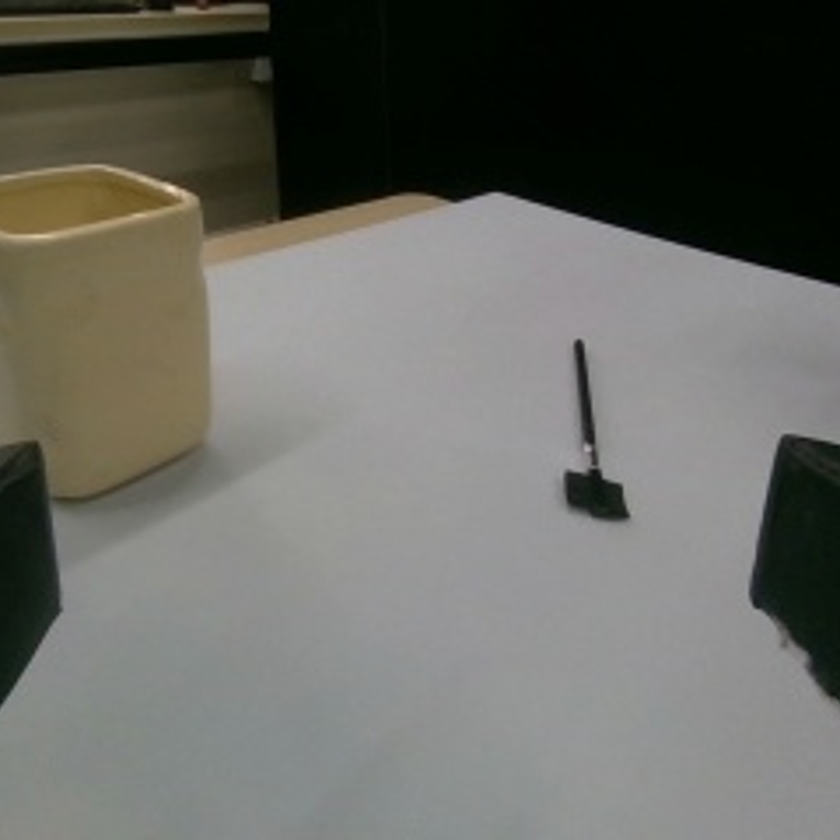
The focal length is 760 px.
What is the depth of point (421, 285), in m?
0.513
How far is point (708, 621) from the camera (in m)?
0.259
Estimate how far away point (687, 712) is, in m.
0.227
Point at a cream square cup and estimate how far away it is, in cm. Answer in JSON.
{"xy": [71, 320], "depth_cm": 25.8}
